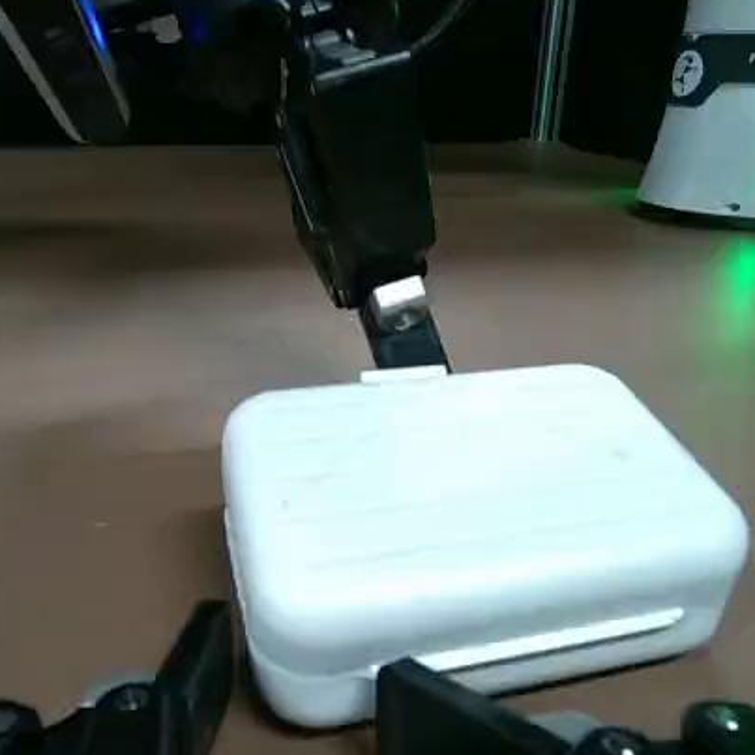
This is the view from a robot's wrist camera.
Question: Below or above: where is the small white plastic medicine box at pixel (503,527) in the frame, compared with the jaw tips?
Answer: In the frame, the small white plastic medicine box at pixel (503,527) is above the jaw tips.

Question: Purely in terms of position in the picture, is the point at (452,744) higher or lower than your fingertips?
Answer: In the picture, the point at (452,744) appears lower than the fingertips.

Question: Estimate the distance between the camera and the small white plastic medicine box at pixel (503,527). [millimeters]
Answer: Looks like 144 mm.

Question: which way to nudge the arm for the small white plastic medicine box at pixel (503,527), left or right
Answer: Going by the photo, right.

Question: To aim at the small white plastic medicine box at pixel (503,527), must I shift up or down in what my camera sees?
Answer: Shift up.

